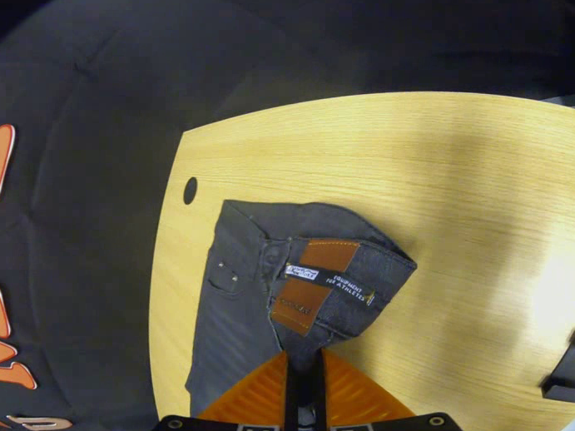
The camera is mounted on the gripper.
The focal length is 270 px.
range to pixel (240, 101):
657 mm
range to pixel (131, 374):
580 mm
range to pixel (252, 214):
324 mm
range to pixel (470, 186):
169 mm
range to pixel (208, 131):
485 mm
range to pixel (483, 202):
159 mm
